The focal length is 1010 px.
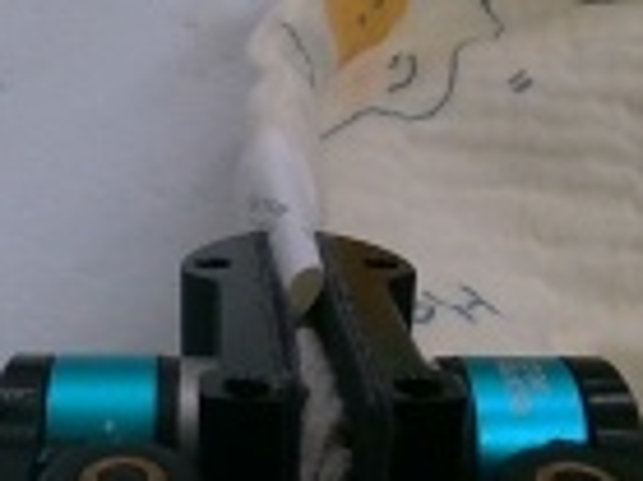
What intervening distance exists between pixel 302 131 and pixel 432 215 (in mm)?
35

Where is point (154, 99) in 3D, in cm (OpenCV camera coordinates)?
(-3.0, -2.5, 17.4)

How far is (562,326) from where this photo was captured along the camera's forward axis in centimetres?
15.1

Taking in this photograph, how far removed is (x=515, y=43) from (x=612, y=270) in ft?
0.149

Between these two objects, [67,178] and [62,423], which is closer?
[62,423]

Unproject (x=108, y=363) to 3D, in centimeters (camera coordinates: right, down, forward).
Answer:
(-1.9, 1.1, 8.8)

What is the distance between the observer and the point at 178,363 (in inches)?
3.49

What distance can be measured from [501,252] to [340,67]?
4.2 cm

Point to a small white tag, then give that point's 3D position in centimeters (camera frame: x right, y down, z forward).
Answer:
(275, 196), at (-0.6, -0.5, 12.1)

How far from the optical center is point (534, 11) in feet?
0.625

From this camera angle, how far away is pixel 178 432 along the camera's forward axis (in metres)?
0.084

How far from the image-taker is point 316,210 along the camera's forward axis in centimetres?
12.5

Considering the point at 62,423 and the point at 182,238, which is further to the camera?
the point at 182,238

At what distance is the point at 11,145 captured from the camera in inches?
6.39

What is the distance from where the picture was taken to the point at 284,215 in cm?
11.8

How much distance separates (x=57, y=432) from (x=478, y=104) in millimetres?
111

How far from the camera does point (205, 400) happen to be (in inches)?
3.16
